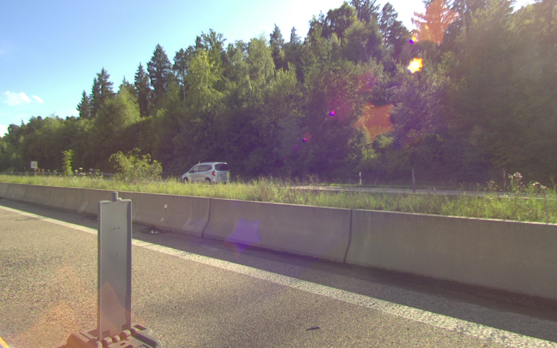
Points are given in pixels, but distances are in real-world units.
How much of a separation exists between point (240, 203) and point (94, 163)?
71.0 metres

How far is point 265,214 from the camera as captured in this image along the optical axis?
6.69 meters

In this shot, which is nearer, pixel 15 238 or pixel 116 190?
pixel 15 238

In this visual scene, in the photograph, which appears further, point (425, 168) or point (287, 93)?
point (287, 93)

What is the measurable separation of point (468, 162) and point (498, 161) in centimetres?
169

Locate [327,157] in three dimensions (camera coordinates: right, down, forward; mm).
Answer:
(4364, -1416, 32119)

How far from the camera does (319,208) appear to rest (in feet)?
19.7

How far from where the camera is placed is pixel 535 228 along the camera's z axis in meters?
4.08

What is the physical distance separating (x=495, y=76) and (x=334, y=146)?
1334 cm

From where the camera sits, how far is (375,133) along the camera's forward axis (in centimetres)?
3699

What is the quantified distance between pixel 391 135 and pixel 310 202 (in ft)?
97.2

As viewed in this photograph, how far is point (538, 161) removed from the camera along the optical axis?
75.0 feet

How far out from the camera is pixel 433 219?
4730 millimetres

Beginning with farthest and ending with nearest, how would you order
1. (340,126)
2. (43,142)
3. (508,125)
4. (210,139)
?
1. (43,142)
2. (210,139)
3. (340,126)
4. (508,125)

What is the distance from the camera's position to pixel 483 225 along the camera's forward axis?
4.45 metres

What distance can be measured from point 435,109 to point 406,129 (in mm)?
3129

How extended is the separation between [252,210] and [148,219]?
3.77m

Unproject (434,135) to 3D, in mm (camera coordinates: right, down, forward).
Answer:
(11842, -2834, 27371)

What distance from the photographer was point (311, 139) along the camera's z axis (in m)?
31.8

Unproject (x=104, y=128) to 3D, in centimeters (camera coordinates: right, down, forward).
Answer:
(-2879, -734, 5788)

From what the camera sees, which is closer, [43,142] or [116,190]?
[116,190]

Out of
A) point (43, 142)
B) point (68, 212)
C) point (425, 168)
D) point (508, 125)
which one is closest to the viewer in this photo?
point (68, 212)

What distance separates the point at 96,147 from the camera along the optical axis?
57.7 m
